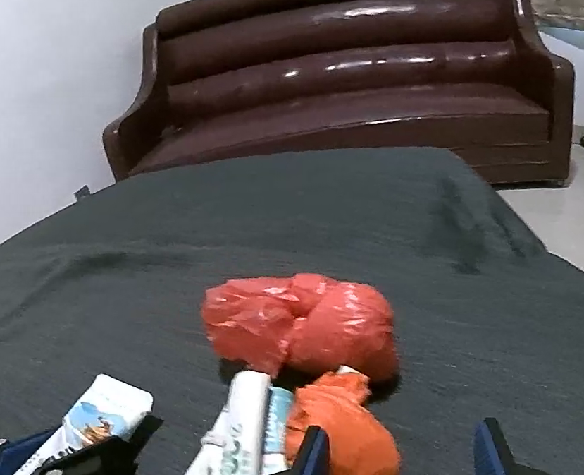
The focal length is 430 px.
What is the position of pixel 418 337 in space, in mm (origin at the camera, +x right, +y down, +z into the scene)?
(61, 48, 202)

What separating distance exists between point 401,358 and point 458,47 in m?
1.969

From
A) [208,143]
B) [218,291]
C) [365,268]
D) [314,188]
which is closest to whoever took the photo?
[218,291]

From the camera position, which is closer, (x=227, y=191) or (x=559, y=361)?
(x=559, y=361)

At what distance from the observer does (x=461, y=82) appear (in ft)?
5.831

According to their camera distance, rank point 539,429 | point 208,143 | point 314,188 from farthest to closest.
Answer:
point 208,143 → point 314,188 → point 539,429

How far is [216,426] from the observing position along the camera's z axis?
170mm

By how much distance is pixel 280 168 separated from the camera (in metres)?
0.496

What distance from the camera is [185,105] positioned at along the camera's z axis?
203.6 cm

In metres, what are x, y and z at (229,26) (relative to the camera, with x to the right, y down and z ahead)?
(-0.365, -1.057, 1.982)

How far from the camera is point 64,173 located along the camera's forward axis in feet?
6.081

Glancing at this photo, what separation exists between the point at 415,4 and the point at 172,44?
1.179 m

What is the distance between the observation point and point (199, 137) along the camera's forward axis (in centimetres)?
178.4

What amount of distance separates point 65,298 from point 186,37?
6.674 ft

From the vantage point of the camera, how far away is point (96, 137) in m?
1.976

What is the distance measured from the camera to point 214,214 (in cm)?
42.8

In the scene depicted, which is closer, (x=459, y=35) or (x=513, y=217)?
(x=513, y=217)

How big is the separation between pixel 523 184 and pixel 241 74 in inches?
54.36

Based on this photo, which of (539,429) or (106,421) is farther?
(106,421)

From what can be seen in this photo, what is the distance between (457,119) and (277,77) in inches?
34.52

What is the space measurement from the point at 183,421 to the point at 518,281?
7.91 inches

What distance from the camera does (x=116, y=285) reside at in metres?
0.326

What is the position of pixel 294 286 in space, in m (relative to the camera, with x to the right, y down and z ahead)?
(0.001, 0.022, 0.196)
